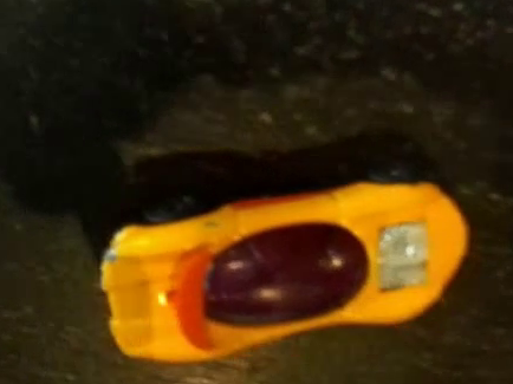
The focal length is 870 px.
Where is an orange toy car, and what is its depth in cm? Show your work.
Location: (289, 273)
Edge pixels: (109, 302), (466, 234)
Size in pixels = √((466 − 109)² + (302 − 234)²) = 363 px
Physical size ≈ 7.5 cm
Distance = focal length × physical size ÷ size in pixels = 870 × 7.5 ÷ 363 = 18.0 cm
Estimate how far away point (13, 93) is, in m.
0.168
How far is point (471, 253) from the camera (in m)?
0.197
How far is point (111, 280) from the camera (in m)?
0.170
